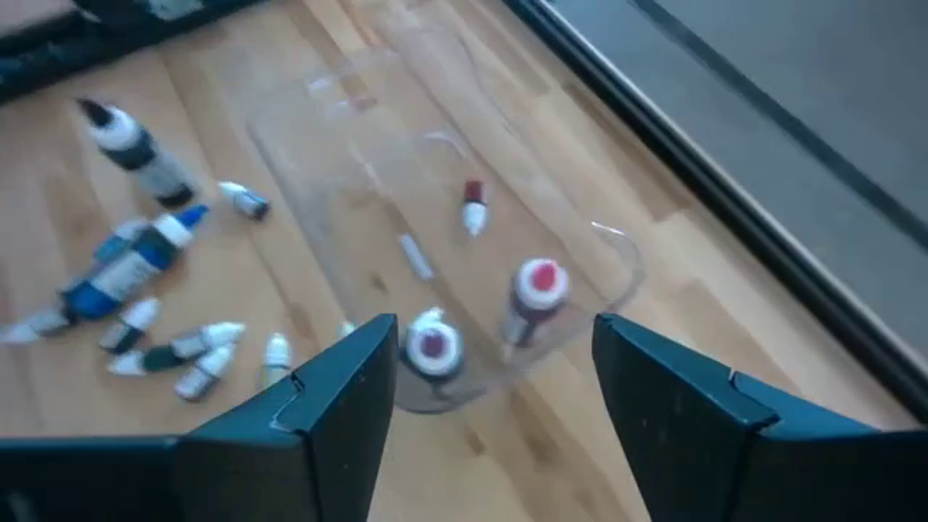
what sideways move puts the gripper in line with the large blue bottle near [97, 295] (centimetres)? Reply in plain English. 28.4 centimetres left.
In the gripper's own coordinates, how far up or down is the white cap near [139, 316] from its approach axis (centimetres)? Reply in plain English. You'd move 11.1 centimetres down.
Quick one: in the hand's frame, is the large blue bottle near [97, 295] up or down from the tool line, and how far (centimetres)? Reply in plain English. It's 9.2 centimetres down.
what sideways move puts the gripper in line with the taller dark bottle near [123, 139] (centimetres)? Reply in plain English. 25.6 centimetres left.
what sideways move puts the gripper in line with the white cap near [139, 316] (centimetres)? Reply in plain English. 25.9 centimetres left.
